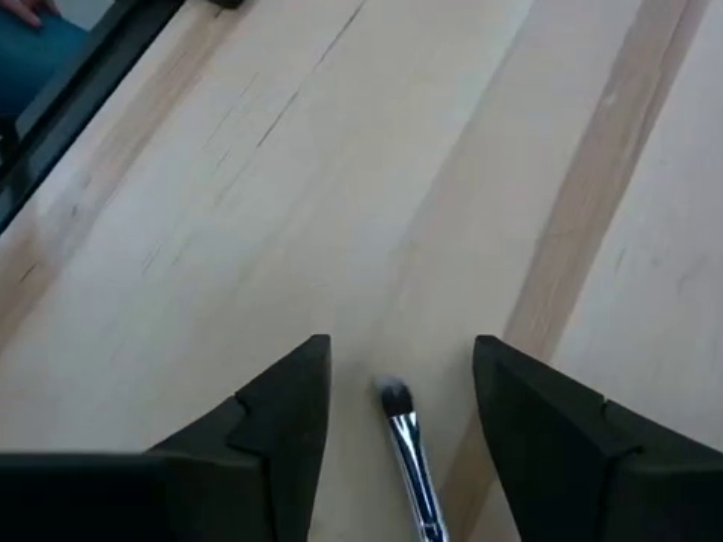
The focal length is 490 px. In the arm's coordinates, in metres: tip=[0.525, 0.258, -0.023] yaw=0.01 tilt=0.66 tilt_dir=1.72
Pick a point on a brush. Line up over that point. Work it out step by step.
Brush: at (390, 386)
Where the gripper would land: (407, 357)
Error right in the picture ≈ -0.002 m
Error up in the picture ≈ -0.007 m
Picture right, in the arm's axes = (cos(yaw), sin(yaw)) = (cos(0.01), sin(0.01)) = (1.000, 0.010)
Picture up, in the arm's axes = (-sin(yaw), cos(yaw)) = (-0.010, 1.000)
Move = error right * picture right + error up * picture up = -0.002 * (1.000, 0.010) + (-0.007) * (-0.010, 1.000) = (-0.002, -0.007) m
New position = tip + move = (0.525, 0.258) + (-0.002, -0.007) = (0.523, 0.251) m
Distance to move = sqrt((-0.002)^2 + (-0.007)^2) = 0.007 m
Lined up before moving (within 0.02 m)? 0.007 < 0.02, so yes
